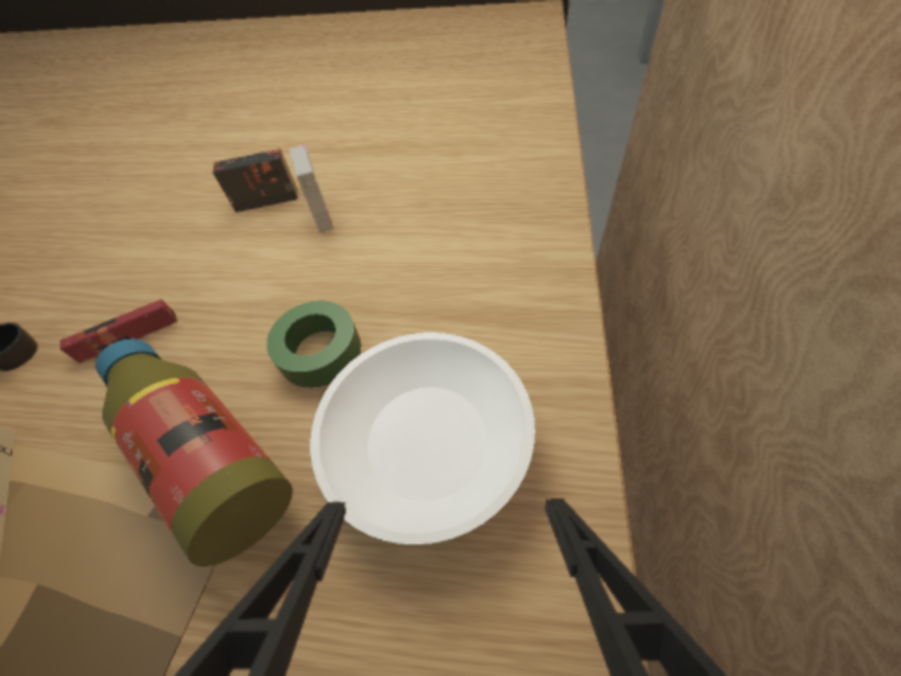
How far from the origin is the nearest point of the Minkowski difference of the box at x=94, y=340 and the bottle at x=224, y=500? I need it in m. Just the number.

0.039

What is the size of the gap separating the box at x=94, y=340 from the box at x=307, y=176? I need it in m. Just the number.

0.120

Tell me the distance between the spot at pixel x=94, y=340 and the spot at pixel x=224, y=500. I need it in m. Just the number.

0.189

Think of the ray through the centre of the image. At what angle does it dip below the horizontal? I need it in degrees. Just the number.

54

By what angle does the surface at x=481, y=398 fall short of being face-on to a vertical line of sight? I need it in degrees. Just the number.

38

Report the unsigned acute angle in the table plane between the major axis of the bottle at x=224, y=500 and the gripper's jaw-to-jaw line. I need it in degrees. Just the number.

44

